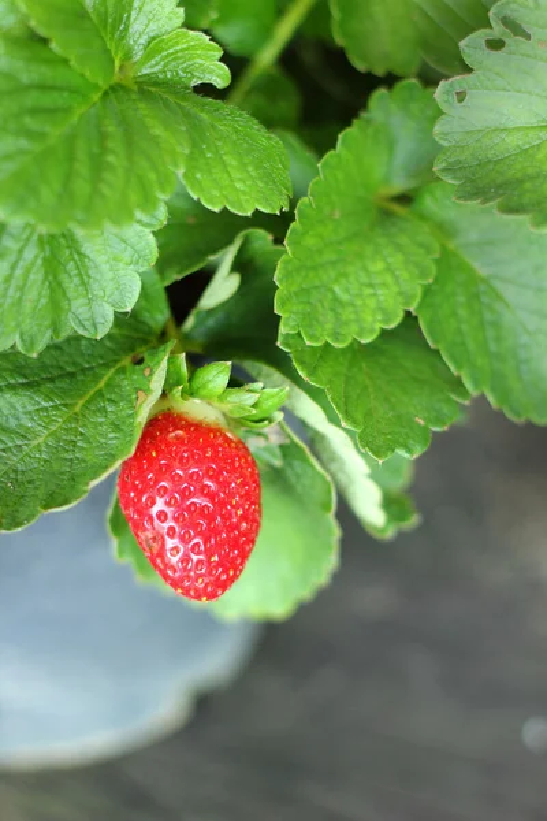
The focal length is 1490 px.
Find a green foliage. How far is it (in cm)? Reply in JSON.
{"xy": [361, 226], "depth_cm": 29.5}
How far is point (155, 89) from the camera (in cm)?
26.5
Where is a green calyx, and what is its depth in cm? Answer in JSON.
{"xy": [219, 396], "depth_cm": 27.6}
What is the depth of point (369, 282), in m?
0.285
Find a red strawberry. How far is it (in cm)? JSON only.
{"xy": [192, 504], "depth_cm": 27.8}
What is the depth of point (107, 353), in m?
0.286
